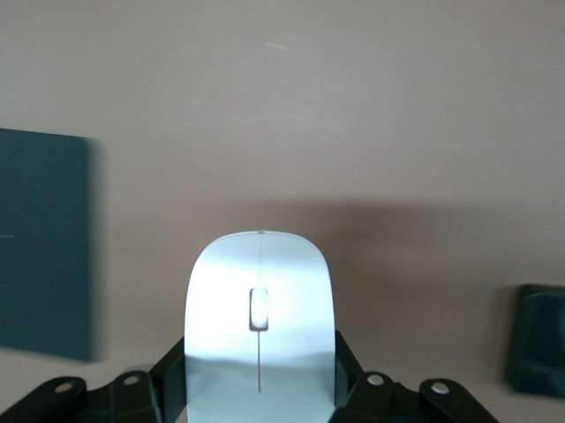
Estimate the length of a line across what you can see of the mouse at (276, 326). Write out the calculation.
True span ≈ 5.9 cm
Edges: (184, 326), (334, 326)
Apparent span = 334 − 184 = 150 px
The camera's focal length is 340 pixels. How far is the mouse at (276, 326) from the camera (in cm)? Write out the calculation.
Distance = focal length × true span / apparent span = 340 × 5.9 / 150 = 13.4 cm
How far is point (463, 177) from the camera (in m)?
0.241
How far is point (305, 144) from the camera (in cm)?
25.2
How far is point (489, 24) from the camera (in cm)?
22.0
